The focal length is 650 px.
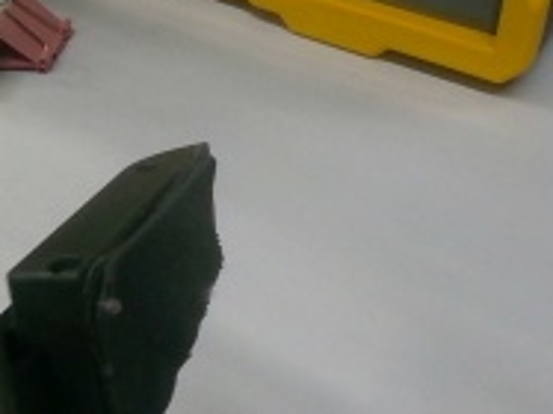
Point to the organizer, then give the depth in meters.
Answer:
[356, 10], 0.305 meters

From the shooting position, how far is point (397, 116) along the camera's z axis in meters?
0.278

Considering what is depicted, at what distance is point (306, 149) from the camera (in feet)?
0.861

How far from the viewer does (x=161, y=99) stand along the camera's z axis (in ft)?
0.955

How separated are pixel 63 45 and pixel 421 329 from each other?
9.00 inches

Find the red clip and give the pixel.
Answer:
[31,28]

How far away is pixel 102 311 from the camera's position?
0.070 meters

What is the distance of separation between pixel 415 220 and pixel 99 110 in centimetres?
14.3

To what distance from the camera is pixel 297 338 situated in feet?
0.635

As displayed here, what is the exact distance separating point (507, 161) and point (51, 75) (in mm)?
206

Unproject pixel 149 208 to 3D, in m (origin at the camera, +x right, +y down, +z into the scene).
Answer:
(-0.015, 0.000, 0.082)

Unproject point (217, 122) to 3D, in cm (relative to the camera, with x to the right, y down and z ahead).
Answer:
(-2.4, -3.6, 27.6)

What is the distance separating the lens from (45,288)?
0.225 feet

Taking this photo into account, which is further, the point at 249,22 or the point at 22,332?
the point at 249,22

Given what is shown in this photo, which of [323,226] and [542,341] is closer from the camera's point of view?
[542,341]

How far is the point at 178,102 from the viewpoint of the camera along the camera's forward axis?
0.290 m

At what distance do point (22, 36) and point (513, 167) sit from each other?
0.738ft

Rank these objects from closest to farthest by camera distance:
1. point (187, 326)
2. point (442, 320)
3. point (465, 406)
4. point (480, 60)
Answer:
point (187, 326)
point (465, 406)
point (442, 320)
point (480, 60)

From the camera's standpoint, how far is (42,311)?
0.229 feet
